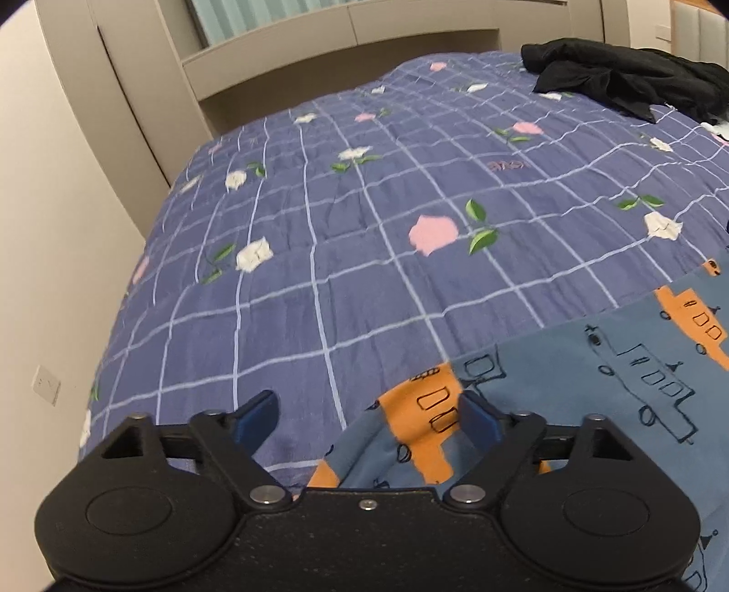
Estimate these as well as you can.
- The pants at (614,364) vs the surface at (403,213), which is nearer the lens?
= pants at (614,364)
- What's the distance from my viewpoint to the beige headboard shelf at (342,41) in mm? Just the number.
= 1050
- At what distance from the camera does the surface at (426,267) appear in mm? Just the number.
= 261
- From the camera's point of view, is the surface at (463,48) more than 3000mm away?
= No
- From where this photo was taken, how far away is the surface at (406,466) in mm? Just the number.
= 168
